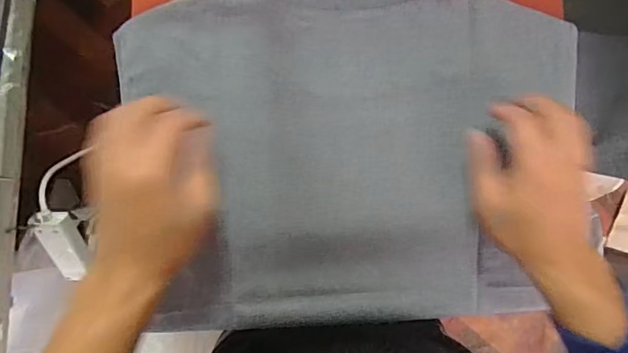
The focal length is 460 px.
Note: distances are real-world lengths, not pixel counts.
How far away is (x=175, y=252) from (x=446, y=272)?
22.9cm

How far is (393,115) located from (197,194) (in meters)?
0.179

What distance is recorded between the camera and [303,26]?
1.318 feet

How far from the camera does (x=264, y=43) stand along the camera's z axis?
40.3 centimetres

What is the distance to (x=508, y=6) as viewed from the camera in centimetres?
40.6

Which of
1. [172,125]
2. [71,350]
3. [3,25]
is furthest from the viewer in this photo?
[3,25]

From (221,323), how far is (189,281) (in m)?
0.047

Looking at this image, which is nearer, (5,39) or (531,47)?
(531,47)

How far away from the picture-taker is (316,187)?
0.405 meters

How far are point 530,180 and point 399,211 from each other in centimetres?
11.6

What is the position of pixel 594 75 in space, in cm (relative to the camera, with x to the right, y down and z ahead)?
(33.5, -12.1, 51.8)

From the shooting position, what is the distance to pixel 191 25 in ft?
1.325

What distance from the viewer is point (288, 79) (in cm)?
40.5

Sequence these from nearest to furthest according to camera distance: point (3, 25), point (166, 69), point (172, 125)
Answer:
point (172, 125), point (166, 69), point (3, 25)

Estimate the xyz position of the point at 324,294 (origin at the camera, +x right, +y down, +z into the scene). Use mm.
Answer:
(11, 103, 417)

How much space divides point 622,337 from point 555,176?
4.59 inches

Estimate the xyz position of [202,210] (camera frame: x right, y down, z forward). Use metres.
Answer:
(-0.082, 0.024, 0.360)

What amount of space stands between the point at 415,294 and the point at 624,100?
0.347 m

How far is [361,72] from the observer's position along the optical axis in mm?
408

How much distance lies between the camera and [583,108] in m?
0.521

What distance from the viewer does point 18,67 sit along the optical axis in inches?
21.92

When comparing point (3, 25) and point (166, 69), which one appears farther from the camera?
point (3, 25)

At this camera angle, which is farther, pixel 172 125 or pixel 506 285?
pixel 506 285
